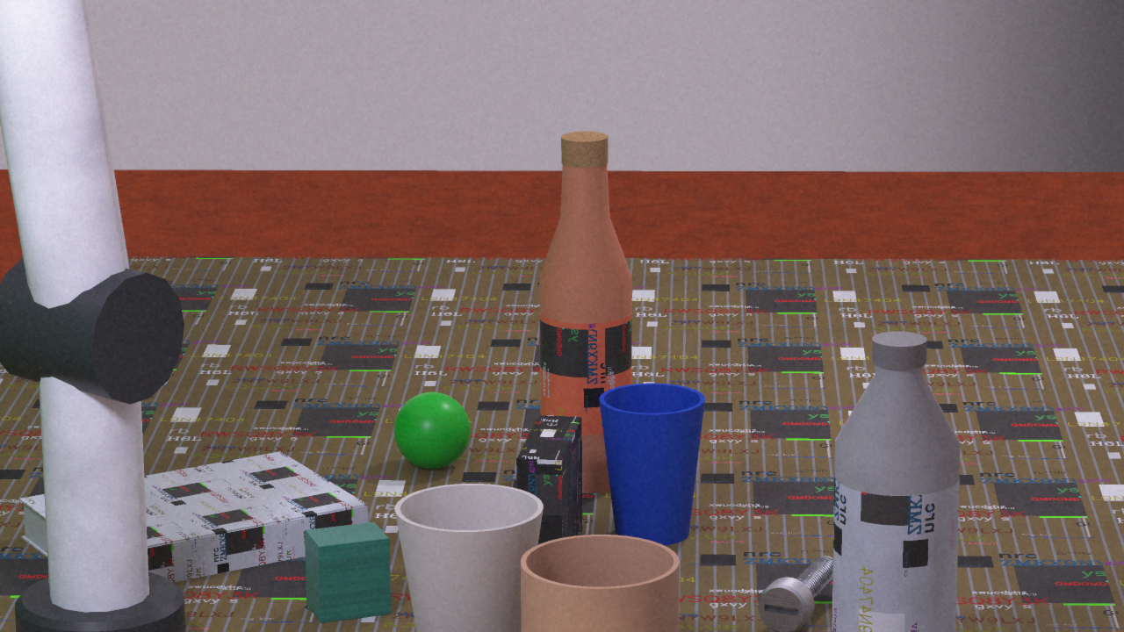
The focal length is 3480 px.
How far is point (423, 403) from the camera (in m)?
2.29
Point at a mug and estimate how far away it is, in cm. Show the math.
Location: (600, 585)
Endpoints: (521, 583), (679, 583)
Size in pixels = 679 - 521 = 158 px
Actual size ≈ 8.5 cm
Distance from the camera = focal length × actual size / size in pixels = 3480 × 8.5 / 158 = 187.2 cm
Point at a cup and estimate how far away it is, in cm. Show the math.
Location: (652, 458)
Endpoints: (606, 457), (696, 468)
Size in pixels = √((696 - 606)² + (468 - 457)²) = 91 px
Actual size ≈ 5.7 cm
Distance from the camera = focal length × actual size / size in pixels = 3480 × 5.7 / 91 = 218.0 cm
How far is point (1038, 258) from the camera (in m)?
5.93
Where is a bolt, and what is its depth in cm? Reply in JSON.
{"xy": [795, 597], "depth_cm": 200.4}
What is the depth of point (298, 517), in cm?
214.0
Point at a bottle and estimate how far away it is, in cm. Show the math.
Location: (896, 501)
Endpoints: (834, 481), (959, 483)
Size in pixels = √((959 - 834)² + (483 - 481)²) = 125 px
Actual size ≈ 6.8 cm
Distance from the camera = focal length × actual size / size in pixels = 3480 × 6.8 / 125 = 189.3 cm
